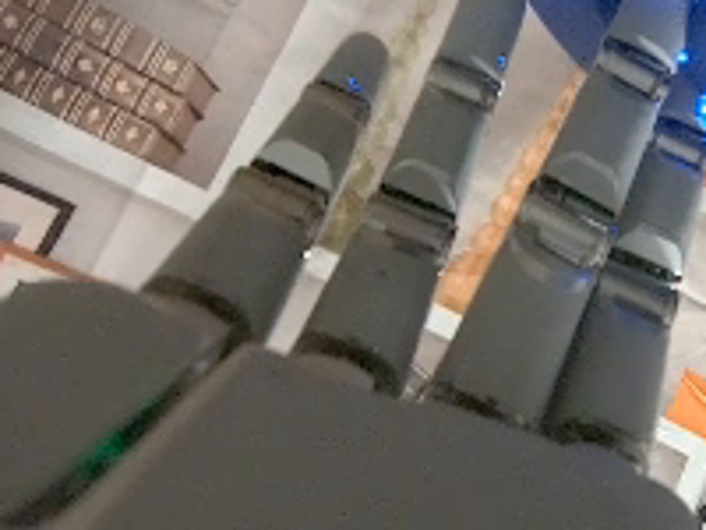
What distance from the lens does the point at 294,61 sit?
494 mm

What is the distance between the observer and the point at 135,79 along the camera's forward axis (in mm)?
474

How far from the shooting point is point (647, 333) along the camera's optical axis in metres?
0.118

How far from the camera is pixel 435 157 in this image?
0.416ft

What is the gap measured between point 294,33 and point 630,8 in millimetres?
387

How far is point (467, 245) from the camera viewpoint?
20.59 inches

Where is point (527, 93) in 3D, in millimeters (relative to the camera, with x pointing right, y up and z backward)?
(121, 108, -522)

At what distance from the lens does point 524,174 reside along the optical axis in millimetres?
525

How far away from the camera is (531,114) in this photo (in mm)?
523

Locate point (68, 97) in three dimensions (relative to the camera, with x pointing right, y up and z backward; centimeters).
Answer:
(-14.6, 8.6, -47.0)

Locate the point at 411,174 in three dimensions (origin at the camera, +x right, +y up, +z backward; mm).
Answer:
(10, 13, -125)

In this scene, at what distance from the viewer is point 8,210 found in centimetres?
47.4

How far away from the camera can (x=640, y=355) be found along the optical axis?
116mm
